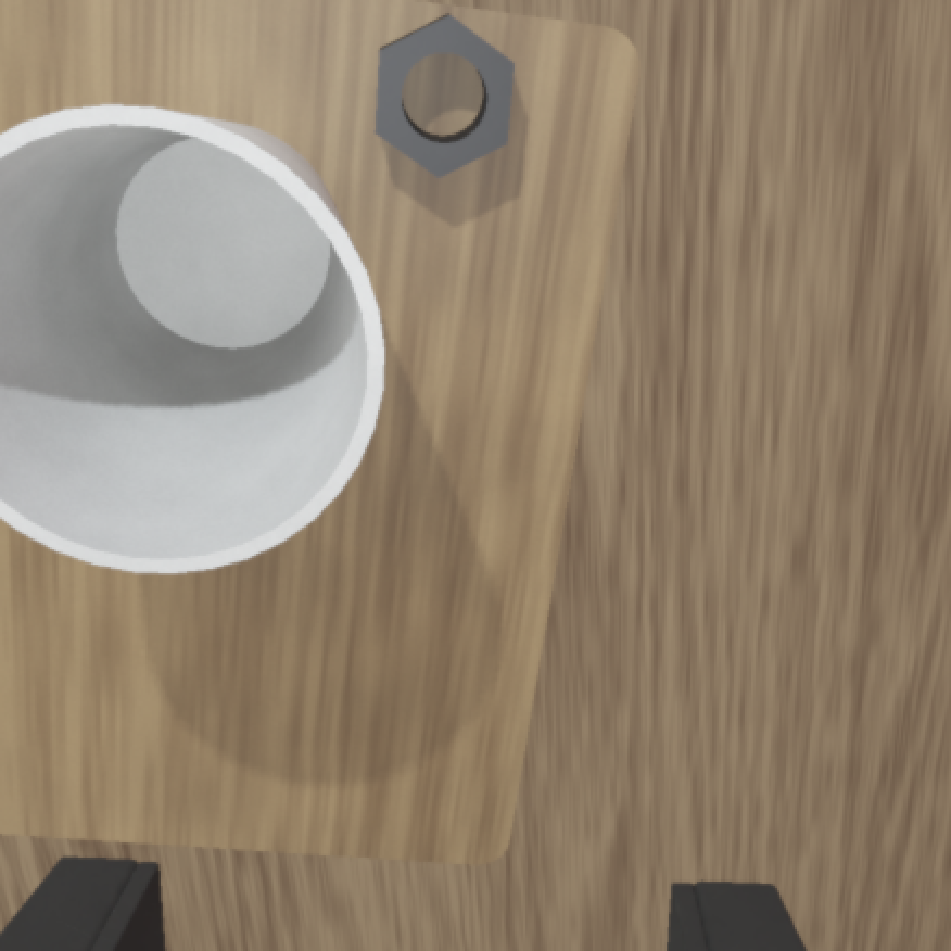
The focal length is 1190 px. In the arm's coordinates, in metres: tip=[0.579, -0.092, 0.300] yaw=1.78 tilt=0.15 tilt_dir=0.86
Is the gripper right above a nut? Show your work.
Nut: at (487, 118)
Going straight down, the gripper lands at: (410, 359)
Error right in the image ≈ 0.020 m
Error up in the image ≈ 0.064 m
Image right, in the arm's axes = (cos(yaw), sin(yaw)) = (cos(1.78), sin(1.78)) = (-0.208, 0.978)
Image up, in the arm's axes = (-sin(yaw), cos(yaw)) = (-0.978, -0.208)
Move = error right × image right + error up × image up = 0.020 × (-0.208, 0.978) + 0.064 × (-0.978, -0.208) = (-0.067, 0.006) m
Goal = tip + move = (0.579, -0.092) + (-0.067, 0.006) = (0.512, -0.086) m
Distance to move = √((-0.067)² + 0.006²) = 0.067 m
Lined up (within 0.02 m)? 0.067 ≥ 0.02, so no
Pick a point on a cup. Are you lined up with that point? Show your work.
Cup: at (142, 337)
Going straight down, the gripper lands at: (410, 359)
Error right in the image ≈ -0.068 m
Error up in the image ≈ 0.011 m
Image right, in the arm's axes = (cos(yaw), sin(yaw)) = (cos(1.78), sin(1.78)) = (-0.208, 0.978)
Image up, in the arm's axes = (-sin(yaw), cos(yaw)) = (-0.978, -0.208)
Move = error right × image right + error up × image up = -0.068 × (-0.208, 0.978) + 0.011 × (-0.978, -0.208) = (0.003, -0.069) m
Goal = tip + move = (0.579, -0.092) + (0.003, -0.069) = (0.582, -0.161) m
Distance to move = √(0.003² + (-0.069)²) = 0.069 m
Lined up (within 0.02 m)? 0.069 ≥ 0.02, so no
